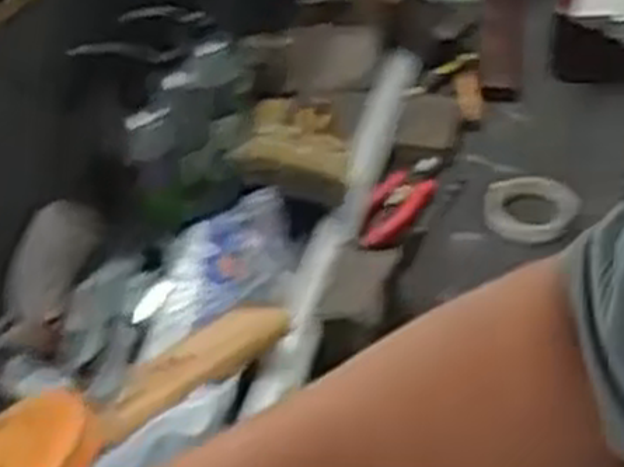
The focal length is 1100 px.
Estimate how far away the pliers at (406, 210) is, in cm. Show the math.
Edges: (430, 158), (365, 249)
Real size across the view ≈ 11.8 cm
Size in the image = √((430 − 365)² + (249 − 158)²) = 112 px
Distance = focal length × real size / size in the image = 1100 × 11.8 / 112 = 115.9 cm
